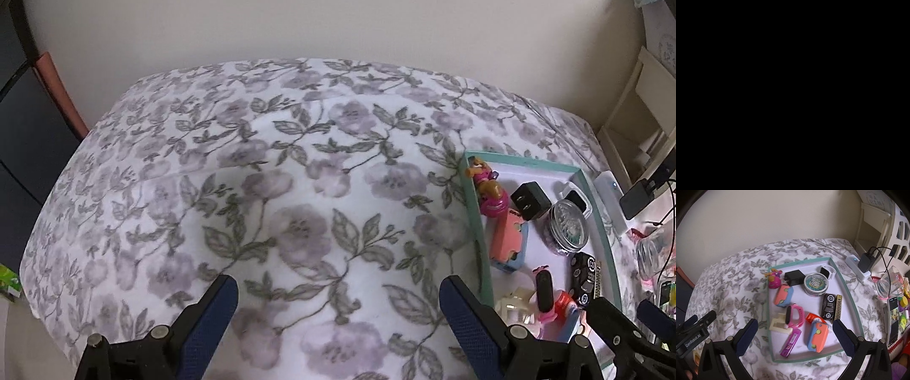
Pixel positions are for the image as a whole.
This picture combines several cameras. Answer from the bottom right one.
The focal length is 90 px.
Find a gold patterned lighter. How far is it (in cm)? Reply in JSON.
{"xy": [838, 307], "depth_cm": 21.0}
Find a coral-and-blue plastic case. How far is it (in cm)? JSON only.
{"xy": [783, 297], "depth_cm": 24.6}
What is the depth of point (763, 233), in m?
0.408
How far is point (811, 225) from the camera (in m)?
0.381
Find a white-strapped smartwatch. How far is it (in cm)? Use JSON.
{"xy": [826, 272], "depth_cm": 26.0}
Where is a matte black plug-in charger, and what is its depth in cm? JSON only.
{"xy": [793, 278], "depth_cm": 24.6}
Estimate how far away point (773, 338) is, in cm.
21.2
